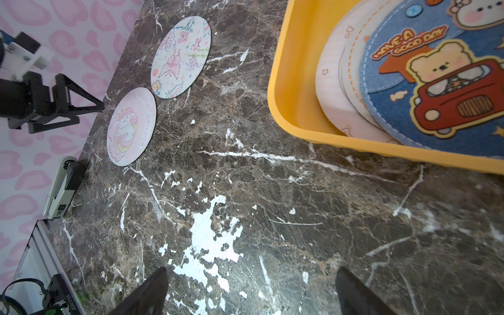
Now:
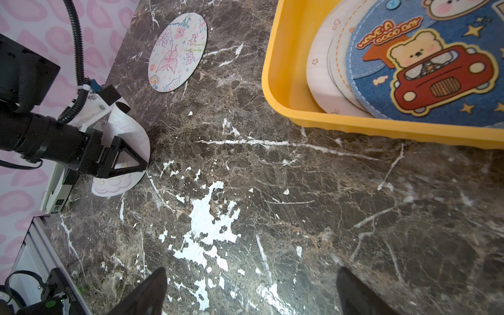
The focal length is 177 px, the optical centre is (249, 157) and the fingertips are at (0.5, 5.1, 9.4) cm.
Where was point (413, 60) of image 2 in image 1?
[436, 74]
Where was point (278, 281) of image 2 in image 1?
[283, 308]
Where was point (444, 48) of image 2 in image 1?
[474, 62]
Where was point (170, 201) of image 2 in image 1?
[171, 213]
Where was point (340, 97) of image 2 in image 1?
[352, 112]
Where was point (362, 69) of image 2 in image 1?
[377, 82]
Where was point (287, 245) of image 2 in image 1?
[292, 269]
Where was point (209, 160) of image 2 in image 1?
[211, 172]
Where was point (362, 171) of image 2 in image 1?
[376, 194]
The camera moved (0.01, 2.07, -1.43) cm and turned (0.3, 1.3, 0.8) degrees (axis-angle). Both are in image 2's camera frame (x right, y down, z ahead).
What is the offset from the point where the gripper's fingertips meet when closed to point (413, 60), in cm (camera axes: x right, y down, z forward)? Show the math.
Same point in image 1: (436, 74)
Lens distortion: small, but non-square pixels can throw off triangulation
Estimated depth: about 18.5 cm
Right of the camera: about 17.2 cm
Down from the camera: about -9.5 cm
Offset = (right, down, depth) - fingertips = (17.2, -9.5, 18.5) - (0.5, 5.1, 9.4) = (16.7, -14.6, 9.1) cm
If I closed now, would that point be between the fingertips? no
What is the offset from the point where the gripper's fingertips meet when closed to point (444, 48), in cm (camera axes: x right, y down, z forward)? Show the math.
Same point in image 1: (474, 62)
Lens distortion: small
Corrected for the turn = (474, 62) rotated by (-0.3, -1.3, -0.8) degrees = (462, 63)
Disparity in x = 462 - 444 = 18 px
Pixels from centre = 462 - 249 = 213 px
Depth = (focal length * move right - pixels from centre * move ahead) / disparity = (177 * 0.01 - 213 * (-1.43)) / 18 = (1.77 - (-304.59)) / 18 = 306.36 / 18 = 17.0 cm
Right of the camera: about 18.8 cm
Down from the camera: about -9.8 cm
Offset = (right, down, depth) - fingertips = (18.8, -9.8, 17.0) - (0.5, 5.1, 9.4) = (18.3, -14.9, 7.6) cm
If I closed now, would that point be between the fingertips? no
